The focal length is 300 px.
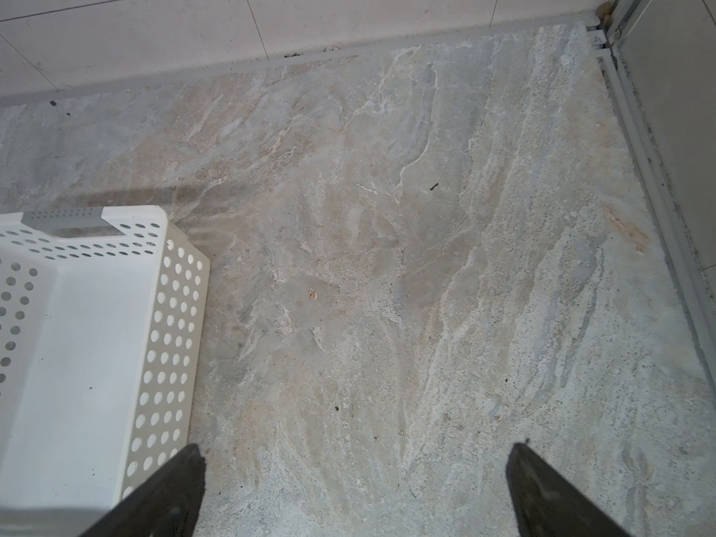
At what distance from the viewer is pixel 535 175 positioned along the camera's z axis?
0.323 meters

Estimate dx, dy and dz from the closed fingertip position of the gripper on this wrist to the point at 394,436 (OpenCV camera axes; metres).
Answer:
(0.033, 0.086, 0.170)

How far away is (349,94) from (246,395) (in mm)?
351

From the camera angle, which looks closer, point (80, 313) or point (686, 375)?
point (686, 375)

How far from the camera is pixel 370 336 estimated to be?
0.292 meters

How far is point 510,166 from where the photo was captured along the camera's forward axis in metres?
0.329

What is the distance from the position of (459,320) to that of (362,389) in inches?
4.33

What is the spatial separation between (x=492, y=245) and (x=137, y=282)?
0.385 meters

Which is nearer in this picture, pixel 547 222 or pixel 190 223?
pixel 547 222

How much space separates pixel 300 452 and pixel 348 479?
0.157 ft

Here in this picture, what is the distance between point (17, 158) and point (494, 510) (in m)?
0.697

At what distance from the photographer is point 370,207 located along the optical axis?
33.4 cm

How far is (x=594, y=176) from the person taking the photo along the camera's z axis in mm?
315

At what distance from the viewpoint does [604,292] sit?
27.8cm

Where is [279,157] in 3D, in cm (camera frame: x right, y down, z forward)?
(-9.6, -12.6, 37.1)

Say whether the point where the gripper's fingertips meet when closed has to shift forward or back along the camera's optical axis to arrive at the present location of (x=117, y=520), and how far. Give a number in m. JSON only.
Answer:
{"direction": "back", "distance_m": 0.030}

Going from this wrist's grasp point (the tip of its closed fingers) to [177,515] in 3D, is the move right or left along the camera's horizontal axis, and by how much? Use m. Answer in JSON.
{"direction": "left", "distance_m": 0.045}

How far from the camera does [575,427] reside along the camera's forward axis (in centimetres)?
24.9

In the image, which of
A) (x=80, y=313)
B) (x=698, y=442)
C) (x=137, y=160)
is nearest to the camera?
(x=698, y=442)

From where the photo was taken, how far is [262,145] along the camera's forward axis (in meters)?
0.380

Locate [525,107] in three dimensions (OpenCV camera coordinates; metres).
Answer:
(0.192, -0.173, 0.351)

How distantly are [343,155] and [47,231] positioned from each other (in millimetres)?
303

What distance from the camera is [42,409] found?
0.308 metres

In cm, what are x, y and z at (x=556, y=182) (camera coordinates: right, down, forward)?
(20.7, -8.4, 31.8)

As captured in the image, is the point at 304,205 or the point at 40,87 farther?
the point at 40,87

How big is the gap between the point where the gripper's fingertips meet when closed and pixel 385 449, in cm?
19.5

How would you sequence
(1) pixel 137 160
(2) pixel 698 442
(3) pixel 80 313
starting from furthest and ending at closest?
(1) pixel 137 160 > (3) pixel 80 313 > (2) pixel 698 442
